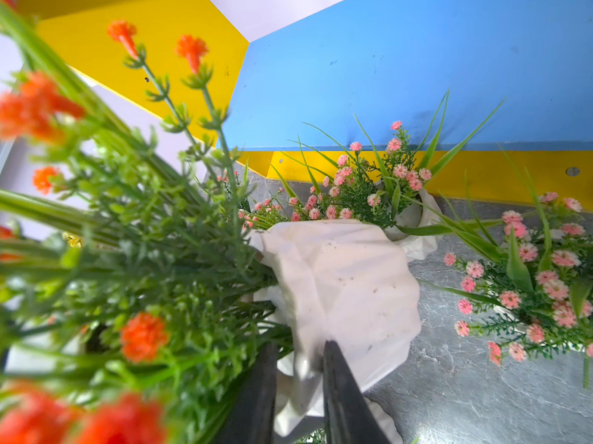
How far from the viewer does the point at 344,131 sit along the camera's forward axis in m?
0.268

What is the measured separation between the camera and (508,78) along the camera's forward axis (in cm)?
18.5

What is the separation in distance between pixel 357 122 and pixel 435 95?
72 mm

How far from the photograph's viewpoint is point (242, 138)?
388mm

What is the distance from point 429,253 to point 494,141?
16.1 centimetres

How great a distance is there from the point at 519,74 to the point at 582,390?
26.3 centimetres

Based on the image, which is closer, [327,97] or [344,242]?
[344,242]

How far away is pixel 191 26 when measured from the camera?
365 mm

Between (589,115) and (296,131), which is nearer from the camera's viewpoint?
(589,115)

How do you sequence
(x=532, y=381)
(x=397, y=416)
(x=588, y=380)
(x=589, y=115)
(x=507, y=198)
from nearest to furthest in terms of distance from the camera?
(x=589, y=115) < (x=588, y=380) < (x=532, y=381) < (x=507, y=198) < (x=397, y=416)

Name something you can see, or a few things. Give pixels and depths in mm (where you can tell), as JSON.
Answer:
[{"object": "orange-flowered pot", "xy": [343, 288]}, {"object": "desk", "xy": [479, 385], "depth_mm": 268}]

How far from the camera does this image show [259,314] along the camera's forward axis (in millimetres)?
100

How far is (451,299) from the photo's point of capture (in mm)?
300

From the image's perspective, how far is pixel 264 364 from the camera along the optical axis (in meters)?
0.081

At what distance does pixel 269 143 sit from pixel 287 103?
56mm

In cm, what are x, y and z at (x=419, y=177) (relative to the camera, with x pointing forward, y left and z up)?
(21.2, -10.4, 3.5)

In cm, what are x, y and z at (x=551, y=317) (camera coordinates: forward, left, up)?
(15.7, -15.9, -5.6)

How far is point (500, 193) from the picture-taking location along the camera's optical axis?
0.940 feet
